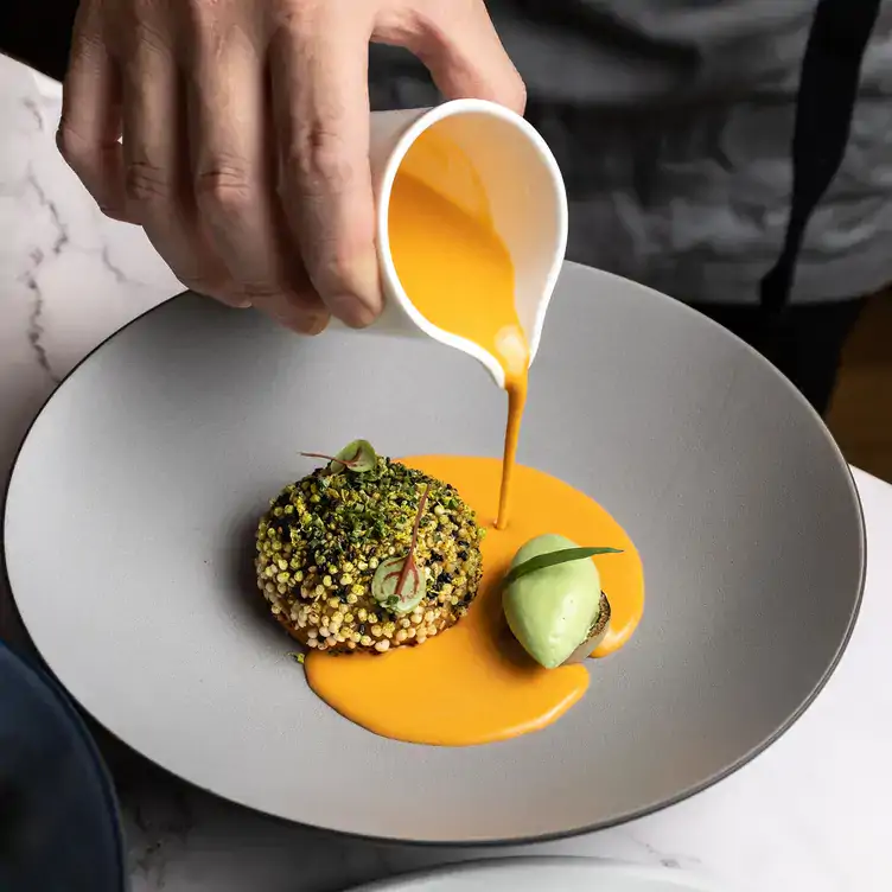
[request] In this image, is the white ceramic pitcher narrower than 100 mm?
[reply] Yes.
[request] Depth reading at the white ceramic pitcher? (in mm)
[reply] 400 mm from the camera.
